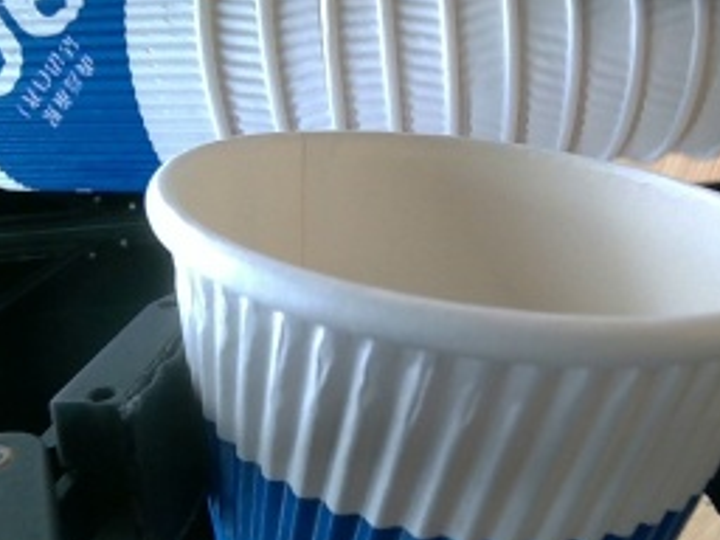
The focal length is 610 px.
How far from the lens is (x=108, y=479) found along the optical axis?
64 millimetres

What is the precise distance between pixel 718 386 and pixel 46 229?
1.709 metres

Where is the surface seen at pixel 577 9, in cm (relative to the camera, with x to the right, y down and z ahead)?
(5.3, -6.3, 14.8)

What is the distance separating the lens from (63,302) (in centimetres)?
154.4

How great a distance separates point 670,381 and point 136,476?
53 millimetres

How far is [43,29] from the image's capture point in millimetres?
170

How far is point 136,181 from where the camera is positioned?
19.2 cm

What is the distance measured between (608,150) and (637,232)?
89 mm

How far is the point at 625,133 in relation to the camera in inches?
6.55

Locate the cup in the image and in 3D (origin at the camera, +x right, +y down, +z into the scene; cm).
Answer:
[473, 375], at (0.9, 0.8, 4.6)

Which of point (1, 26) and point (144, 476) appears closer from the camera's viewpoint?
point (144, 476)

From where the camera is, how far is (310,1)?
0.157m

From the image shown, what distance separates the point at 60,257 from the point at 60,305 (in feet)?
0.436

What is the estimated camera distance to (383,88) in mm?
160

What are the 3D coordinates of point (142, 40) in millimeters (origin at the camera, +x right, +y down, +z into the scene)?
(-56, -60, 163)

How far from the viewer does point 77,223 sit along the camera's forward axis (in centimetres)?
155.7

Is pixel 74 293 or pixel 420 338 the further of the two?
pixel 74 293
